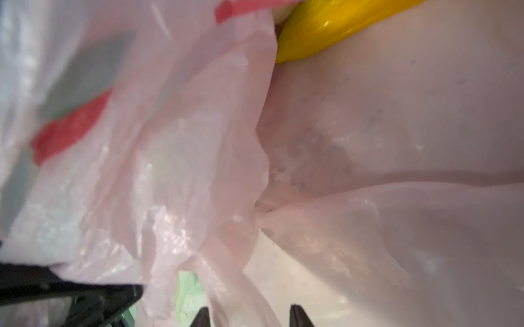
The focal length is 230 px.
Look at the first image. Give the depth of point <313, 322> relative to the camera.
~6.0 in
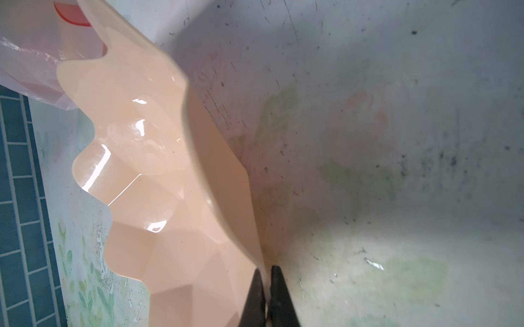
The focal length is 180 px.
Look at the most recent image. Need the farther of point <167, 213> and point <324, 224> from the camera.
point <167, 213>
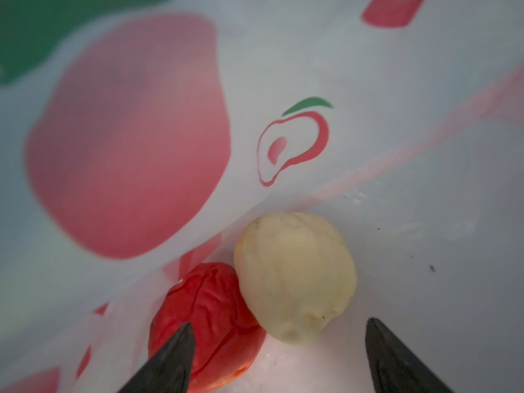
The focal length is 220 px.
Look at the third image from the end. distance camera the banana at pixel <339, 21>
~5.5 in
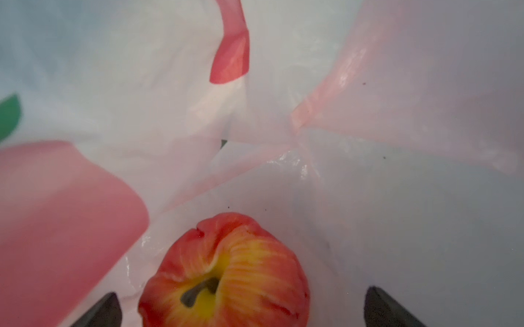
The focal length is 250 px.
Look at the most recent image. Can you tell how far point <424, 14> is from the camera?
~7.6 in
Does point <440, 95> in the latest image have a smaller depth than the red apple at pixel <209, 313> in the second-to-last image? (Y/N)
N
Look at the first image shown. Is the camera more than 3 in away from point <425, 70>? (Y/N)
Y
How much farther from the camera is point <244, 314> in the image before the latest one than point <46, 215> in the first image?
2.7 in
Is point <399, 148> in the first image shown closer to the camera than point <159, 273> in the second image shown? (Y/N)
Y
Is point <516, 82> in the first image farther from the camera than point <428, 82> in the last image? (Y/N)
N
